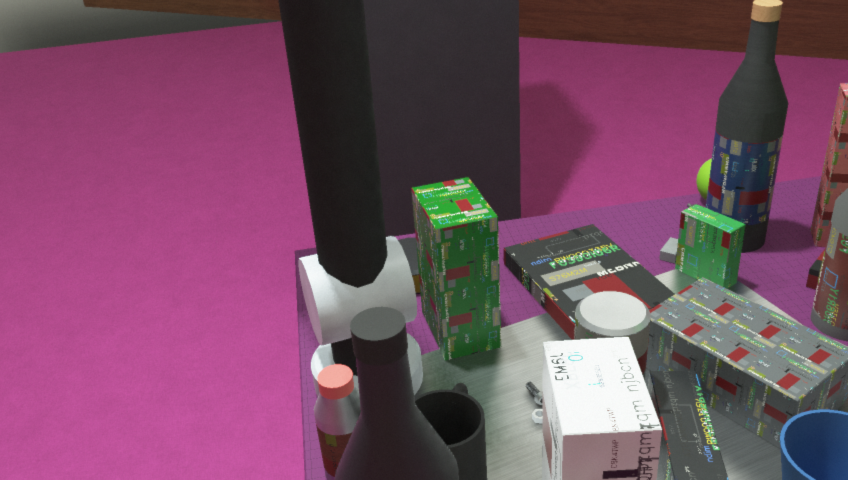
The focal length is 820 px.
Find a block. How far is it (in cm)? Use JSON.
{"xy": [669, 251], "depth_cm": 100.5}
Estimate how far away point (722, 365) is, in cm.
75.7
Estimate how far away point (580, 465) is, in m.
0.553
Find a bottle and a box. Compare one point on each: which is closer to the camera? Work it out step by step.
Bottle: pixel (750, 131), depth: about 93.7 cm
Box: pixel (747, 357), depth: about 75.4 cm
Depths: 75.4 < 93.7
Closer to the camera: box
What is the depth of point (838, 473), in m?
0.684
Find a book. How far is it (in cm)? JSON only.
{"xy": [579, 272], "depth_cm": 96.1}
